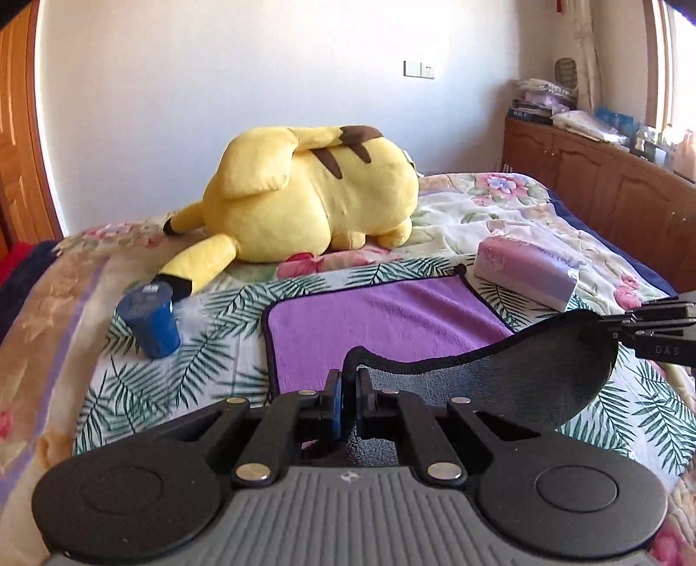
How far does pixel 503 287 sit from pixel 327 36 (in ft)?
4.556

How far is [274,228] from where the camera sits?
47.7 centimetres

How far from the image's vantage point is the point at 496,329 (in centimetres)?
34.5

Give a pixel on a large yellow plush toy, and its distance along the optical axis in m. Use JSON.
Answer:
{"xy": [313, 196], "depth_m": 0.500}

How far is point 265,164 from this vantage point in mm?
435

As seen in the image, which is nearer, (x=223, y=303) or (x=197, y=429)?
(x=197, y=429)

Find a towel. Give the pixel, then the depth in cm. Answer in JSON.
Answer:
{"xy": [383, 322], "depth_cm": 36.8}

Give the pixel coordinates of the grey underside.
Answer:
[522, 374]

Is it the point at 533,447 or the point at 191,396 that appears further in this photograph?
the point at 191,396

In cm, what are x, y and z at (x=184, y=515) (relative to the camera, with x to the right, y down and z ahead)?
(-3.0, 3.8, 4.3)

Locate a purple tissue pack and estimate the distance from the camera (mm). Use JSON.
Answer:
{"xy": [528, 270], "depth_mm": 399}

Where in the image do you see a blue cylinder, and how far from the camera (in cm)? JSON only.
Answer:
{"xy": [150, 320], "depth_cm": 28.4}

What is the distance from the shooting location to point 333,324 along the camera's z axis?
36.4 cm

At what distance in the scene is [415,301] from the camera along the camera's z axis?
0.401 metres

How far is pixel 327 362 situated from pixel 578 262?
38.2 centimetres

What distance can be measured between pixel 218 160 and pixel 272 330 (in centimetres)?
129.9

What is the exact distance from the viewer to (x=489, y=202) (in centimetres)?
79.5

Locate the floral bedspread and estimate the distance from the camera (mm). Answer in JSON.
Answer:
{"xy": [144, 392], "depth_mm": 274}

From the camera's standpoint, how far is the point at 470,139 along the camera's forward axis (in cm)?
155.4

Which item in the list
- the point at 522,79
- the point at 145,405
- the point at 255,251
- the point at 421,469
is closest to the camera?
the point at 421,469

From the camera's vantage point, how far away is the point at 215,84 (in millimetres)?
1101

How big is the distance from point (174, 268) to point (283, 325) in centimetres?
18.8

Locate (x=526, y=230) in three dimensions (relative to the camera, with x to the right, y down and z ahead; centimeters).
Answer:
(26.0, -10.6, 42.5)
